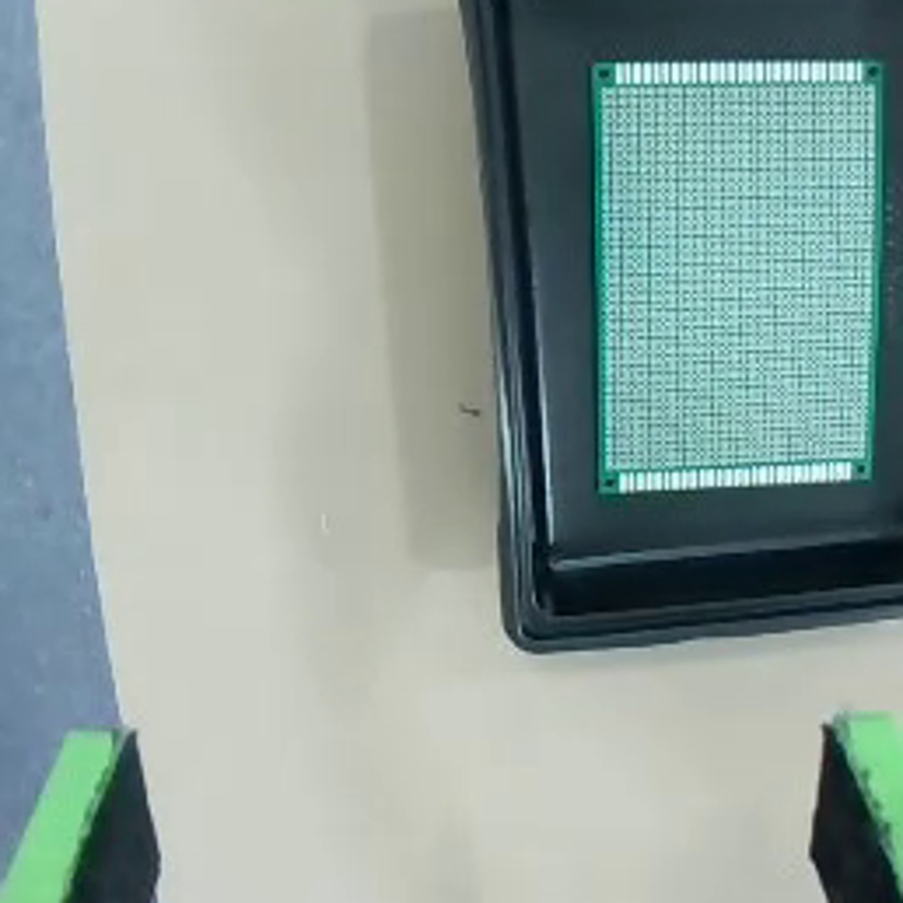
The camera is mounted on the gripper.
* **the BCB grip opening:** 0.079 m
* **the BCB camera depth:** 0.338 m
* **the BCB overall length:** 0.118 m
